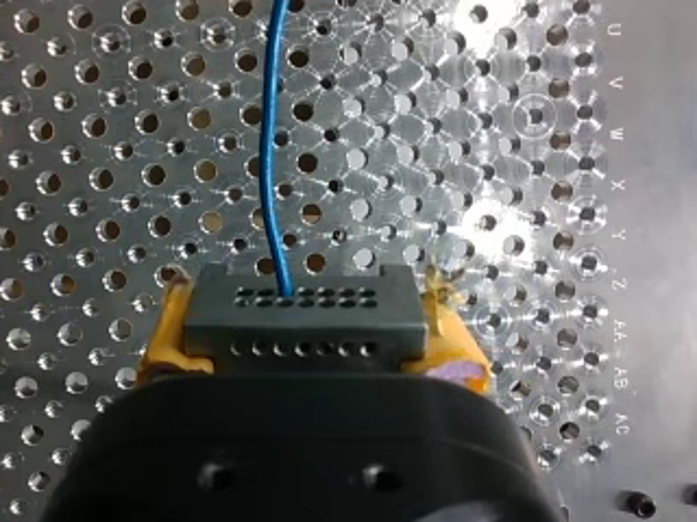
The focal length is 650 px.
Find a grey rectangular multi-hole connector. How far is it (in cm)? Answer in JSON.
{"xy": [347, 327], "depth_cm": 11.0}
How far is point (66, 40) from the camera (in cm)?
24.7
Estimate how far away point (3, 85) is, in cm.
24.8
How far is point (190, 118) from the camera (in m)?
0.253
